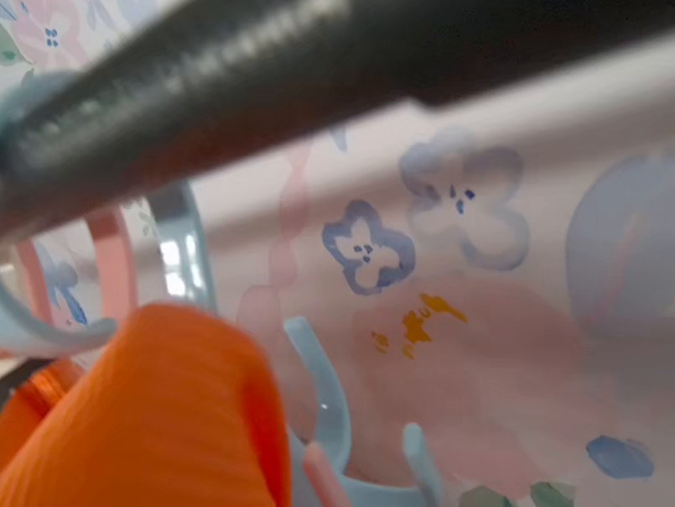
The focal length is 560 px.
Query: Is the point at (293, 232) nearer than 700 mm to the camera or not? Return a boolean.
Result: true
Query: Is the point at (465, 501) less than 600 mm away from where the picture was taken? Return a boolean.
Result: true
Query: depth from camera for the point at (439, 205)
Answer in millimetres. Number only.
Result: 301
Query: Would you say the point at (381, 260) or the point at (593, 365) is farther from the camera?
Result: point at (381, 260)
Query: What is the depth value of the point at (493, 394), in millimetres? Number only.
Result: 337
